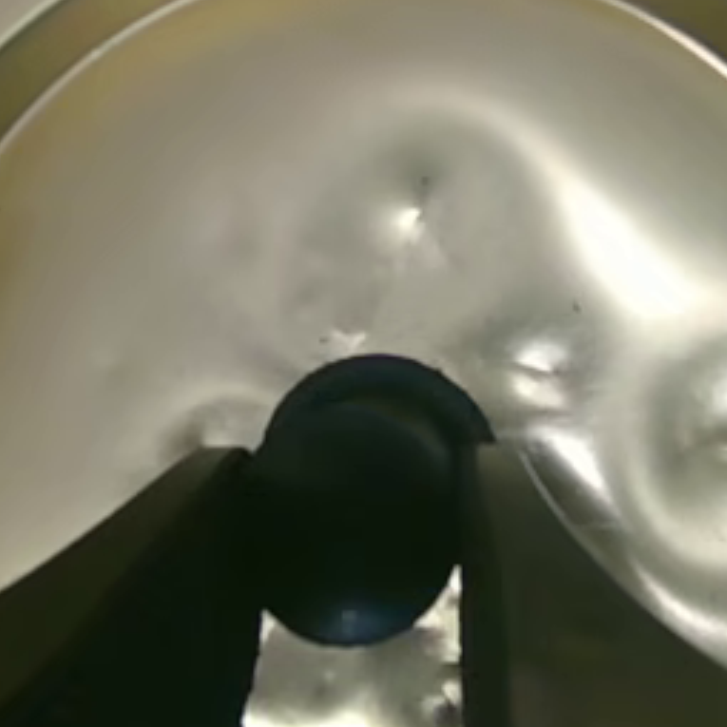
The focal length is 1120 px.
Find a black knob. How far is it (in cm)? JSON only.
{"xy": [363, 486], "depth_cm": 11.8}
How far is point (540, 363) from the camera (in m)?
0.139
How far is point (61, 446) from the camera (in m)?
0.143
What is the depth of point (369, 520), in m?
0.118
